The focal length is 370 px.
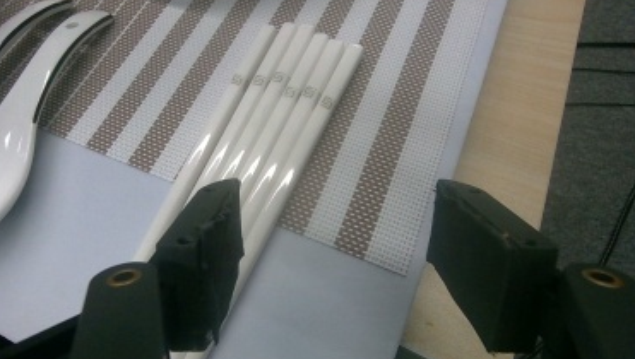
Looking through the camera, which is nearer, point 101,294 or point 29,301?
point 101,294

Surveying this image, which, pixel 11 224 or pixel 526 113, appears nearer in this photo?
pixel 11 224

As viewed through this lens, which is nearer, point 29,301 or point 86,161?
point 29,301

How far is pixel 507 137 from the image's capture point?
0.170 m

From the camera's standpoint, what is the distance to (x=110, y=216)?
0.141m

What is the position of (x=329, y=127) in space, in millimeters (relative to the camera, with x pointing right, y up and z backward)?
(5, 21, -154)

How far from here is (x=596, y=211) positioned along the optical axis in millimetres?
796

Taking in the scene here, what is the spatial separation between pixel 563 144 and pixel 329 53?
899 millimetres

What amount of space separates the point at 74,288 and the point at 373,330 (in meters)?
0.106

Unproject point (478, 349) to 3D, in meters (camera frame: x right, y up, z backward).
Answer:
(0.056, -0.059, -0.131)

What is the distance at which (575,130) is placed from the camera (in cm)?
88.1

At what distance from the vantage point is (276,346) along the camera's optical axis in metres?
0.119

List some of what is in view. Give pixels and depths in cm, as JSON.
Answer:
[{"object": "white chopsticks", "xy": [283, 135], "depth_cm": 14.5}]

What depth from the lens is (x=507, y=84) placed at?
0.598 feet

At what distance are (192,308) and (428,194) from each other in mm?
97

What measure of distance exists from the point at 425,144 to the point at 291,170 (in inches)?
2.11

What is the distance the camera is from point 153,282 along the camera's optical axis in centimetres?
6.2

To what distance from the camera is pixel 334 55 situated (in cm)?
15.9
